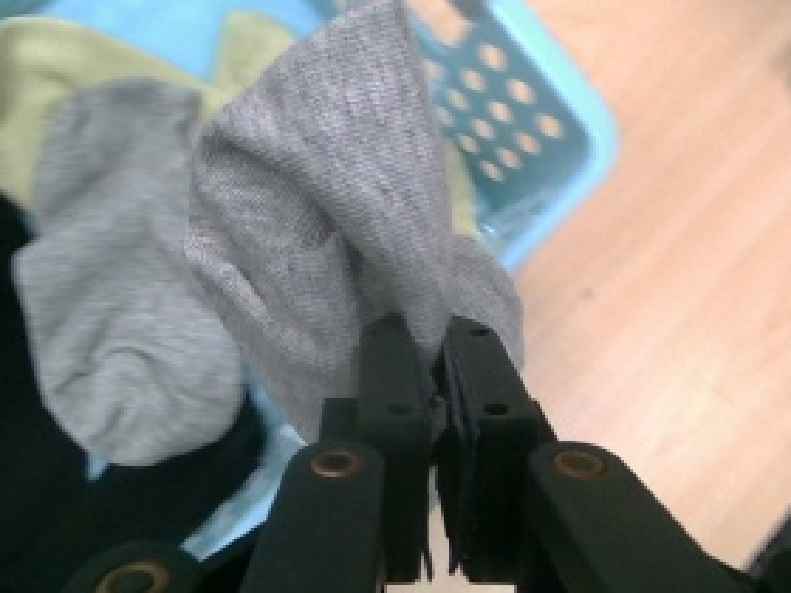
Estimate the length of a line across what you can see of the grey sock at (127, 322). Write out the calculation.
Physical span: about 14.1 cm
Opposite edges: (89, 88), (151, 461)
Span in the image = sqrt((151 - 89)^2 + (461 - 88)^2) = 378 px
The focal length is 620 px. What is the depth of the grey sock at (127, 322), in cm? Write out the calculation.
Depth = focal length * physical span / span in the image = 620 * 14.1 / 378 = 23.1 cm
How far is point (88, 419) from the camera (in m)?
0.221
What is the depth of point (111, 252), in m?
0.224
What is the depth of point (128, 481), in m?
0.231
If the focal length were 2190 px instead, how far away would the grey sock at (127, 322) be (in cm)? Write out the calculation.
Depth = focal length * physical span / span in the image = 2190 * 14.1 / 378 = 81.7 cm
